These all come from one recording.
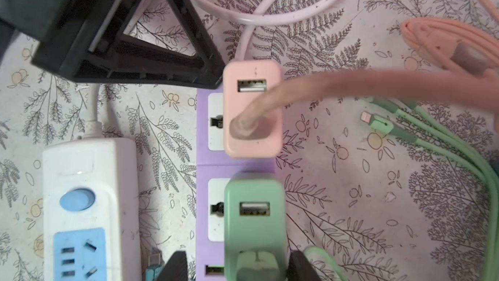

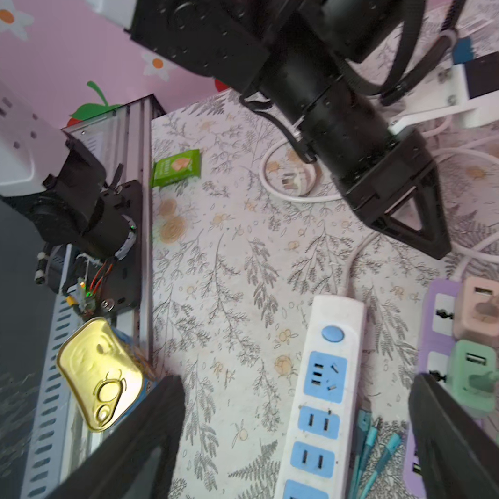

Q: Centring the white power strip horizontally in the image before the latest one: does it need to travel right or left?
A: right
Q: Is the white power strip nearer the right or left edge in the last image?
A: right
